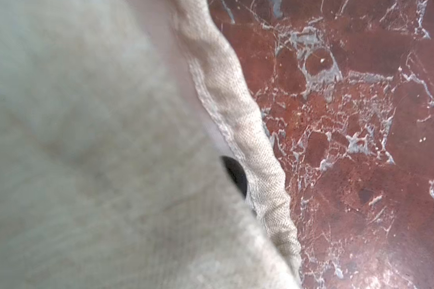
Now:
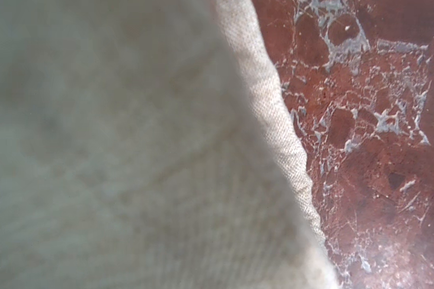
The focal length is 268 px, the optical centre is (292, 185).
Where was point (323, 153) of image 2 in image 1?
[300, 171]
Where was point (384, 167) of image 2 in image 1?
[355, 184]
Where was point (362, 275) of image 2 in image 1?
[335, 281]
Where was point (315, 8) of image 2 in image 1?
[294, 43]
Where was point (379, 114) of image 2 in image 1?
[350, 137]
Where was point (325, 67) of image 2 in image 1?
[302, 94]
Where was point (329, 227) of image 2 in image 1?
[306, 238]
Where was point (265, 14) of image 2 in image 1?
[249, 47]
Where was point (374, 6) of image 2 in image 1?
[345, 41]
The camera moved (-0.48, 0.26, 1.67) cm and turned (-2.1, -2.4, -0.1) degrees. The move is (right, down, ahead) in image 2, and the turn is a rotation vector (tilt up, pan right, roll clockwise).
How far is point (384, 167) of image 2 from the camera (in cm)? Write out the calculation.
Match in image 1: (355, 184)
Lens distortion: small
Without the rotation = (355, 184) rotated by (2.1, 2.4, 0.1) degrees = (367, 174)
Disparity in x = 367 - 384 = -17 px
Pixels from centre = 367 - 292 = 75 px
Depth = (focal length * move right - pixels from centre * move ahead) / disparity = (268 * (-0.48) - 75 * 1.67) / (-17) = (-128.64 - 125.25) / (-17) = -253.89 / (-17) = 14.9 cm
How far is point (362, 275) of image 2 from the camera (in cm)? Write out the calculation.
Match in image 1: (335, 281)
Lens distortion: small, but non-square pixels can throw off triangulation
Estimated depth: about 13.9 cm
